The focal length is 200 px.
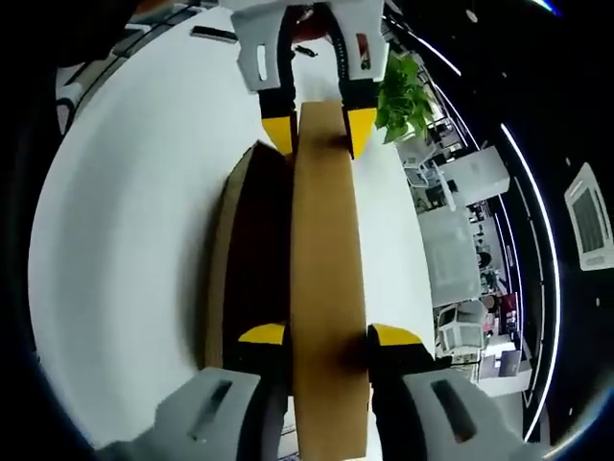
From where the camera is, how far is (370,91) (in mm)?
108

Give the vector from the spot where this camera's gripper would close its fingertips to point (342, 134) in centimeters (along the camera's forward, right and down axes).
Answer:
(2.7, 0.6, -13.9)

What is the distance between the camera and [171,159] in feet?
0.69

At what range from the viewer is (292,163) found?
15.6 cm

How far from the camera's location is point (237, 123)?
1.006 ft

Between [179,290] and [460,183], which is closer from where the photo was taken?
[179,290]

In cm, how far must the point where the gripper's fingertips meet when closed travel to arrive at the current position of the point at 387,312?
41.1

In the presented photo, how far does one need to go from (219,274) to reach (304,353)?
0.407 feet

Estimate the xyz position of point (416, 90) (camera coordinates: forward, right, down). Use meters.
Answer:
(0.426, 0.273, -0.415)

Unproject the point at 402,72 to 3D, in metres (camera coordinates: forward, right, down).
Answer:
(0.385, 0.218, -0.441)

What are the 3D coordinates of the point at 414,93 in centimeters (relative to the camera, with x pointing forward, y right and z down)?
(42.8, 26.4, -40.2)

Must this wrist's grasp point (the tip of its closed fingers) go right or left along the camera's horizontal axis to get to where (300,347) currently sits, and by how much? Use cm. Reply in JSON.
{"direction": "left", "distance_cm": 2.2}

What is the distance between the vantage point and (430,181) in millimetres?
3079

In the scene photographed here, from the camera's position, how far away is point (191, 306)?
0.19 m

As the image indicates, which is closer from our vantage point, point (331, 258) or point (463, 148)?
point (331, 258)

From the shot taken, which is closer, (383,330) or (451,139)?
(383,330)

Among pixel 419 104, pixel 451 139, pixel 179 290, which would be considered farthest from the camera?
pixel 451 139

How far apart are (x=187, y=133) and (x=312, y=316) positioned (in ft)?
1.04

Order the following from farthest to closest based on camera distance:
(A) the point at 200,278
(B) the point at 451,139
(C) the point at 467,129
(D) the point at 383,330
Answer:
(B) the point at 451,139 → (C) the point at 467,129 → (A) the point at 200,278 → (D) the point at 383,330

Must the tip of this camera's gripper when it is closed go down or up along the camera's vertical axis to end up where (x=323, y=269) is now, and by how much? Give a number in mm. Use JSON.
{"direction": "up", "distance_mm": 37}

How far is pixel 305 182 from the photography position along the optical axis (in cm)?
13.3

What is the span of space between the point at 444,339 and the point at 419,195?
8.105 ft

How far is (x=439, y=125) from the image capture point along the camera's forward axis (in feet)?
14.76

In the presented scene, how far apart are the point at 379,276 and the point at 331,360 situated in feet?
1.42

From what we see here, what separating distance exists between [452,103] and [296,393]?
21.277 feet

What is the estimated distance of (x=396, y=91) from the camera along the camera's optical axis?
0.43m

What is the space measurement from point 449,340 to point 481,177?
4.10 meters
